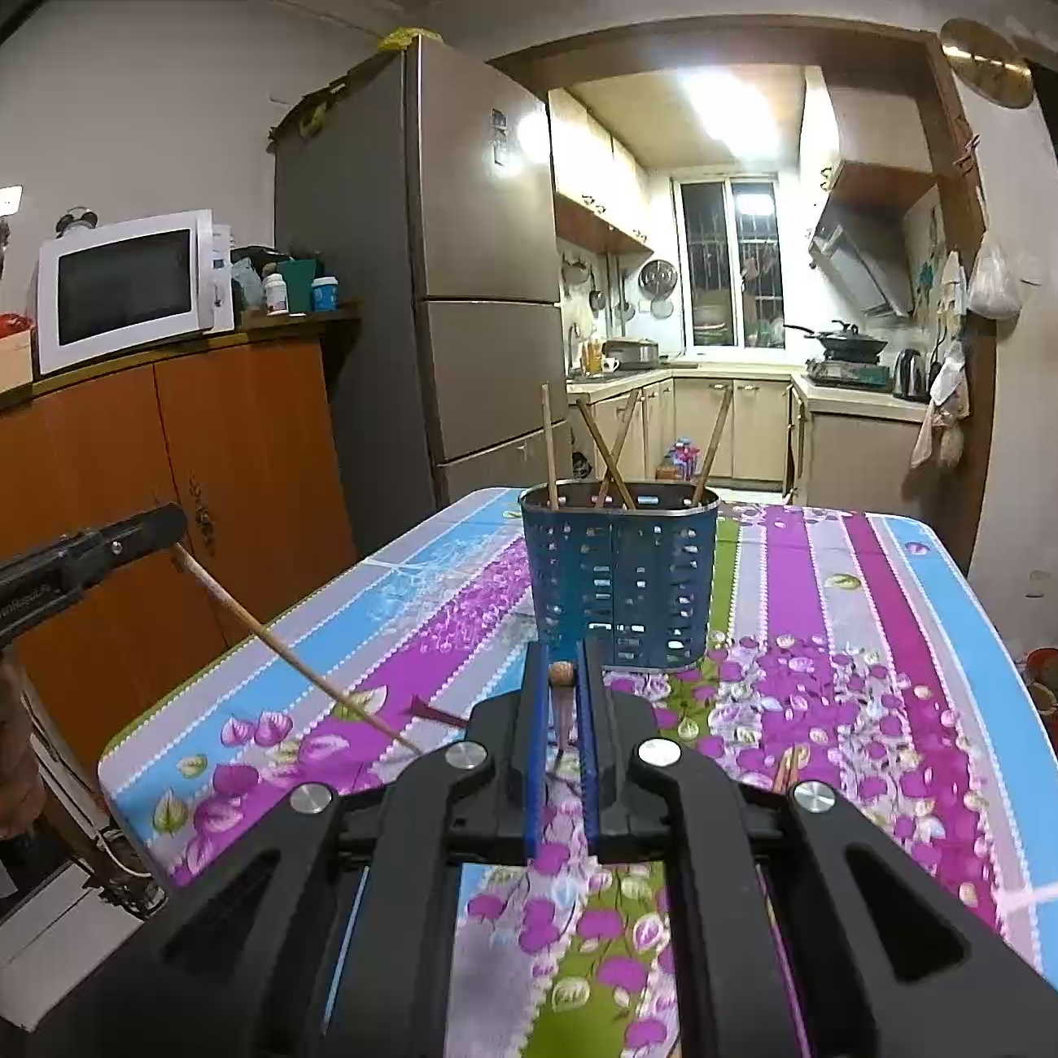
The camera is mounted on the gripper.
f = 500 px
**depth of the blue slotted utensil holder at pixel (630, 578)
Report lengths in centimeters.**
Its depth is about 36.9 cm.

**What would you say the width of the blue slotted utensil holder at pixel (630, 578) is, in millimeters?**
I'd say 142 mm.

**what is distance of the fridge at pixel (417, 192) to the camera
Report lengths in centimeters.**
The fridge at pixel (417, 192) sits about 81.7 cm away.

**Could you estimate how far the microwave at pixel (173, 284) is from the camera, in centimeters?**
Depth: 58.3 cm.

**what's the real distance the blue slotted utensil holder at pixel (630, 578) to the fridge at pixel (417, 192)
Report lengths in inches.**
My estimate is 36.8 in.

